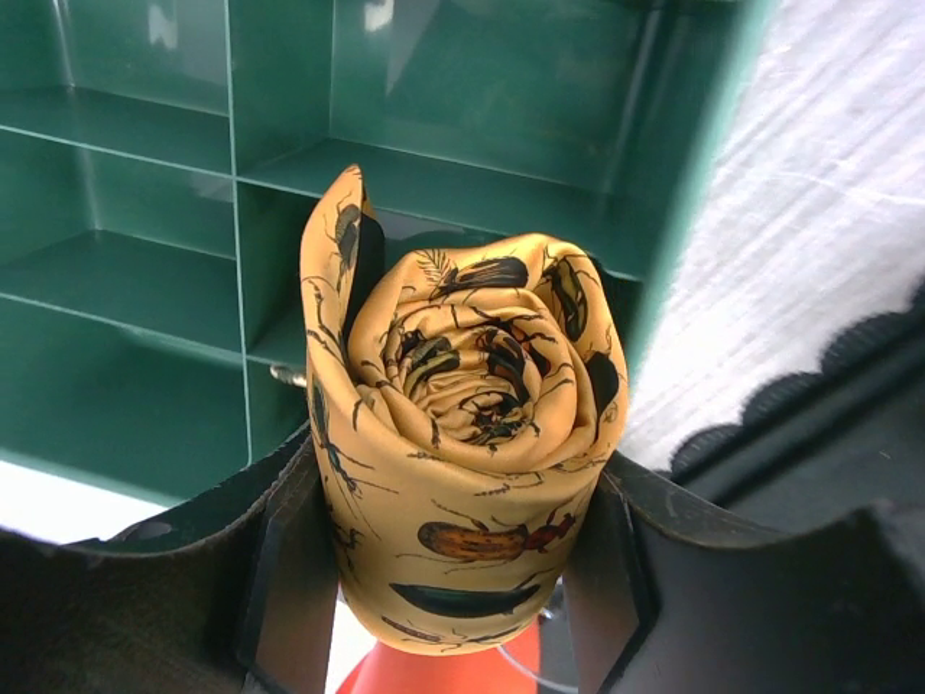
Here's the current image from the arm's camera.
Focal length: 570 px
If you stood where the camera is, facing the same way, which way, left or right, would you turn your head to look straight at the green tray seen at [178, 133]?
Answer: Left
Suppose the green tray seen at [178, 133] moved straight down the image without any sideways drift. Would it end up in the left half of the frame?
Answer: Yes
